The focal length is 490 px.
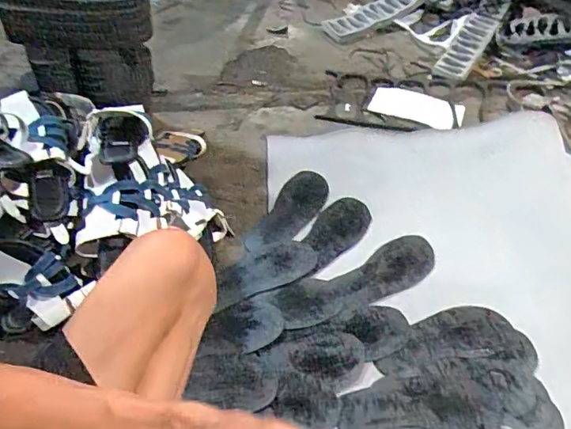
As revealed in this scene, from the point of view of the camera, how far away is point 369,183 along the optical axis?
44.15 inches

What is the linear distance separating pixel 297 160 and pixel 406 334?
0.482 meters

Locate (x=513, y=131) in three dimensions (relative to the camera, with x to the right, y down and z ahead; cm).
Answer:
(53.1, -19.2, 113.0)

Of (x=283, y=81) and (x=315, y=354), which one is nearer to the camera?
(x=315, y=354)

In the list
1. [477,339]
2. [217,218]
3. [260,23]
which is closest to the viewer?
[477,339]

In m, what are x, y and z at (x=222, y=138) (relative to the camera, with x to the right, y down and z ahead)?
(-0.151, -0.183, 1.168)

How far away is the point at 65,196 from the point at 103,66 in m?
0.467

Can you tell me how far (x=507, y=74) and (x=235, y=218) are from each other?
0.966 meters

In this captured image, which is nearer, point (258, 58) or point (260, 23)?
point (258, 58)

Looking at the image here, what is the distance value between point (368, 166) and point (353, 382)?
53.2 centimetres

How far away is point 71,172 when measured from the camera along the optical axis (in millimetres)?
758

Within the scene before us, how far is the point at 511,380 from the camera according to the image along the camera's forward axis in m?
0.791

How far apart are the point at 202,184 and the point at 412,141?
52.2cm

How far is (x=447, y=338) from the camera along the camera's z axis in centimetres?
83.2

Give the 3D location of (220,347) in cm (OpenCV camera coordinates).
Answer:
(-10.9, 22.1, 81.1)

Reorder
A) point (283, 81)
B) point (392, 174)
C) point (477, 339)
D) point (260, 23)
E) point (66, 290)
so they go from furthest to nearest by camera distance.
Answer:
point (260, 23) → point (283, 81) → point (392, 174) → point (477, 339) → point (66, 290)

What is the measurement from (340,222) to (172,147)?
0.396 m

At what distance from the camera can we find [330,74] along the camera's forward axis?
1.403 metres

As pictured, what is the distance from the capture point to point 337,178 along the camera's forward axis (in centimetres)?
113.3

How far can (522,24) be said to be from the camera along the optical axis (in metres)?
1.481

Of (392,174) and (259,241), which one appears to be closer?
(259,241)

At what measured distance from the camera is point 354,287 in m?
0.905

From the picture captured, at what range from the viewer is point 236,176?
3.553 ft
